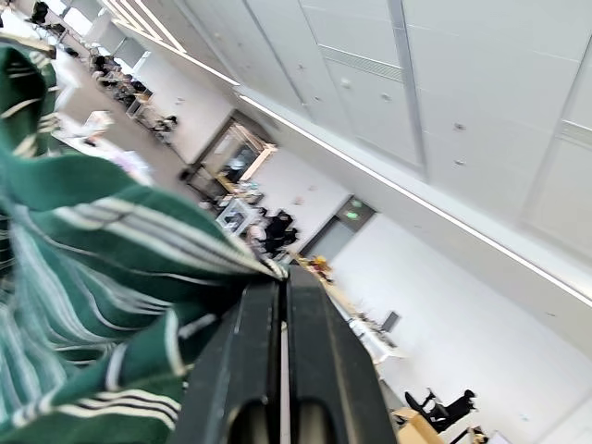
Q: What is the distance between pixel (191, 219) and the striped T-shirt at (83, 268), measured point to point?
A: Approximately 4.5 cm
Q: Looking at this photo, what's the depth of the striped T-shirt at (83, 268)?
A: Approximately 9.4 cm
Q: What distance separates pixel (127, 279) from pixel (26, 260)?
A: Approximately 7.5 cm
Q: Which of pixel (26, 260) and pixel (191, 219) is the camera farther from?
A: Pixel (26, 260)
Q: Find the real distance, not the image one, between pixel (27, 281) and pixel (147, 375).
A: Approximately 9.1 cm
